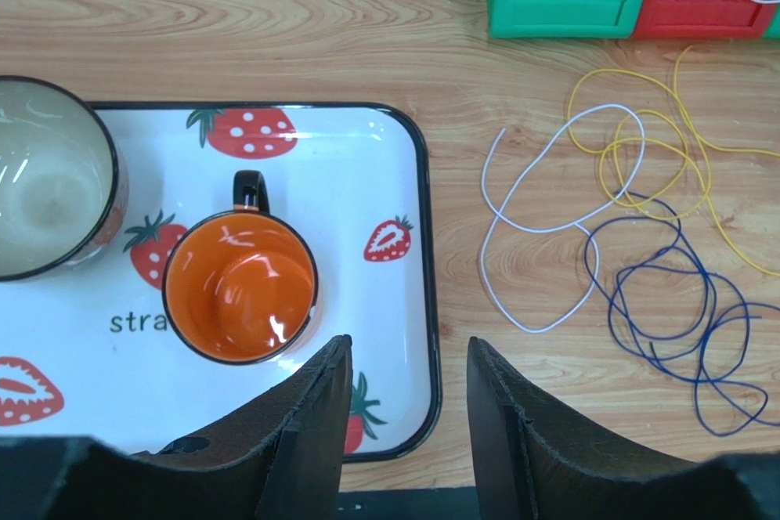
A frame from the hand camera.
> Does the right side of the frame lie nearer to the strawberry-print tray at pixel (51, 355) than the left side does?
No.
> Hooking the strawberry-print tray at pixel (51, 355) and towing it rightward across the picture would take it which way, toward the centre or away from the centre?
Toward the centre.
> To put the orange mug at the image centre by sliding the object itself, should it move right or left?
Right.
